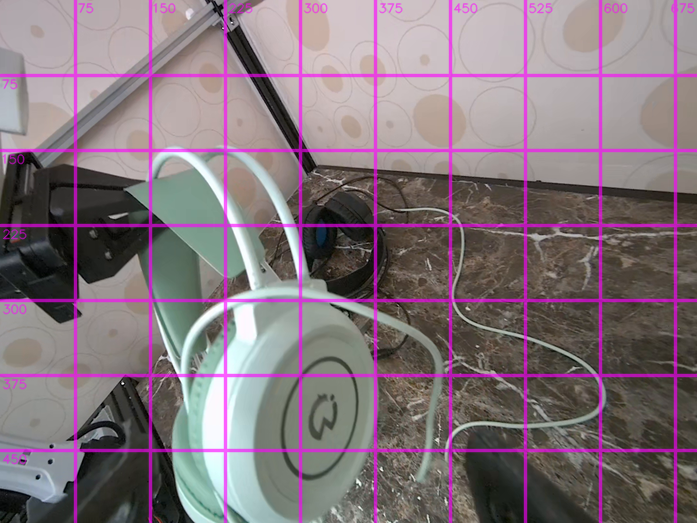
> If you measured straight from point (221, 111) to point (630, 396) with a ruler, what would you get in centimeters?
87.0 centimetres.
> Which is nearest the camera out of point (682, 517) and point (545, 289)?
Point (682, 517).
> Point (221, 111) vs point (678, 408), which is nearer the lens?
Point (678, 408).
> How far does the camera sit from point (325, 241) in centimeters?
67.5 centimetres.
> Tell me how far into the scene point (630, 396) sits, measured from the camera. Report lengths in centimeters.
37.0 centimetres.
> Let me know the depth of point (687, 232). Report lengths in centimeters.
44.6 centimetres.
